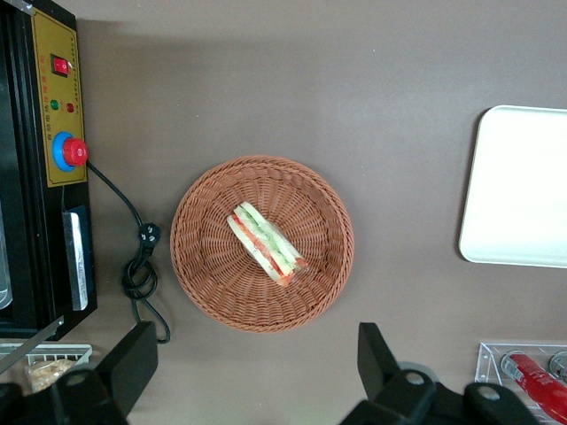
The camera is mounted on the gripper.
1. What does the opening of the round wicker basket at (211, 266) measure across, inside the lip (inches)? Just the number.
10.8
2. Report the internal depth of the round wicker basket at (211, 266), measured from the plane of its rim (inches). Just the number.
1.8
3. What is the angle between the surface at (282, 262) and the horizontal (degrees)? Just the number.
42
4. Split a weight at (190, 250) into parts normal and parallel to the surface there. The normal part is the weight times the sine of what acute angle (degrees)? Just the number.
30
